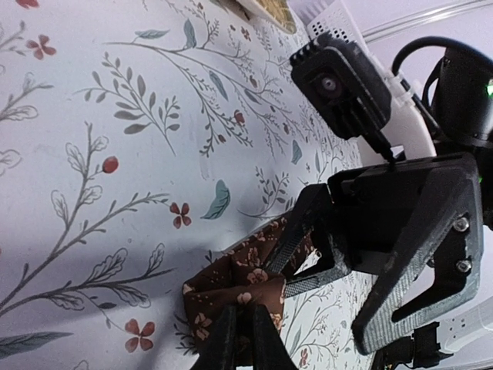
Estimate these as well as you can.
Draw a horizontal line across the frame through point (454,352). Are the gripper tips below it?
no
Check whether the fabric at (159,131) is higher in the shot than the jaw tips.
yes
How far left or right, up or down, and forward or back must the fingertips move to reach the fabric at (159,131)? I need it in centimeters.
left: 4; up: 6; forward: 5
